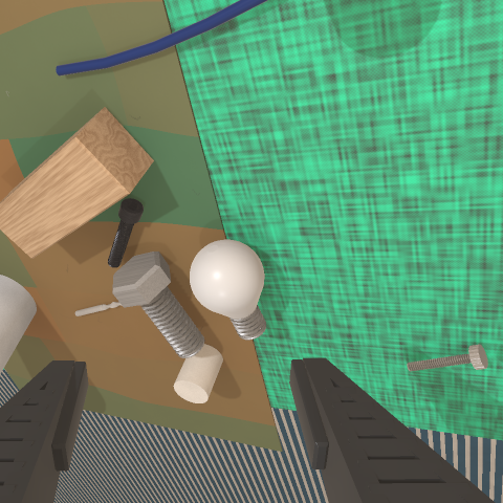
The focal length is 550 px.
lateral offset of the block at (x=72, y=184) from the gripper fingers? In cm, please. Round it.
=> left by 5
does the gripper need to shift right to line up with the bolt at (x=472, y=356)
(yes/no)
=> Yes.
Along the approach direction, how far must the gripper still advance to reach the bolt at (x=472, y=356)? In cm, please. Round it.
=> 13
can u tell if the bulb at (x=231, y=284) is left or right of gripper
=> right
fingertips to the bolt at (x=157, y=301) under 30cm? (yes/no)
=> Yes.
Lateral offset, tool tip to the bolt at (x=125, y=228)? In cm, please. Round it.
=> left by 3
